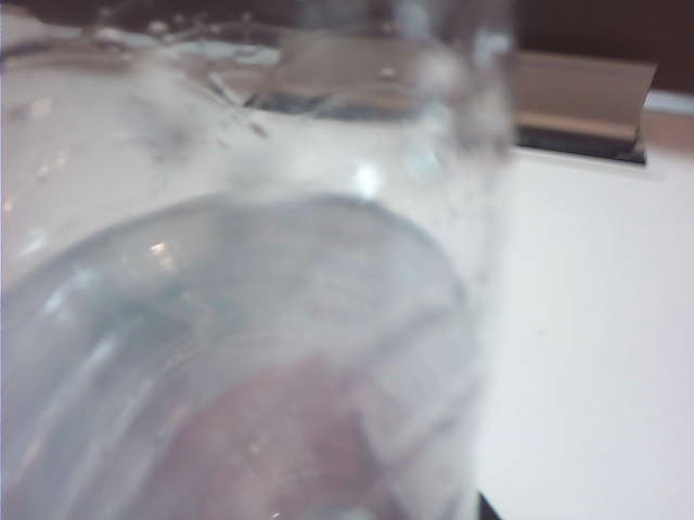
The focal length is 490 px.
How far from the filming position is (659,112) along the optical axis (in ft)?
1.600

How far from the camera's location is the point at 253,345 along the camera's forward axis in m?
0.247

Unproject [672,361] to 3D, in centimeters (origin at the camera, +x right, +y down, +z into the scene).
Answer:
(15.2, 4.9, 23.5)

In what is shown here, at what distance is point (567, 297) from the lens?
27.3cm

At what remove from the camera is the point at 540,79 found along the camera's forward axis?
18.34 inches

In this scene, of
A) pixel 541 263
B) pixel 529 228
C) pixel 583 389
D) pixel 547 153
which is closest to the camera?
pixel 583 389

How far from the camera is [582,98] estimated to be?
0.461 m

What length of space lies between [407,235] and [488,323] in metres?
0.095

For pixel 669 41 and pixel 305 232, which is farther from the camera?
pixel 669 41

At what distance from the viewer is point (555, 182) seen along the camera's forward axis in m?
0.377

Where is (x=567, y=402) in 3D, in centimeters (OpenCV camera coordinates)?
(9.4, 6.3, 21.7)

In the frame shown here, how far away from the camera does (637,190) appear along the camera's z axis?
1.202ft

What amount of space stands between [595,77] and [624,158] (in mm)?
92

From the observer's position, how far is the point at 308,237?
0.327 metres

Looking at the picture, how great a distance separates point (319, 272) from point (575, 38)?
0.361 m

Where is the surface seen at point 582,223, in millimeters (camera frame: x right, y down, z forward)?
(153, -23, 331)

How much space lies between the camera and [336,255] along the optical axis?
0.313 m

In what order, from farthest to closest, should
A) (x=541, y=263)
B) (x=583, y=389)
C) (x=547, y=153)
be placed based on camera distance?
(x=547, y=153), (x=541, y=263), (x=583, y=389)

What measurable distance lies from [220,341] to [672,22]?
0.470 meters

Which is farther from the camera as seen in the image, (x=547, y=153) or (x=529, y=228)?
(x=547, y=153)

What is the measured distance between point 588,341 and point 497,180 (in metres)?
0.171

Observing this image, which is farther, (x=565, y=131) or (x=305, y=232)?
(x=565, y=131)

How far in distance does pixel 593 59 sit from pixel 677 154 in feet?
0.377
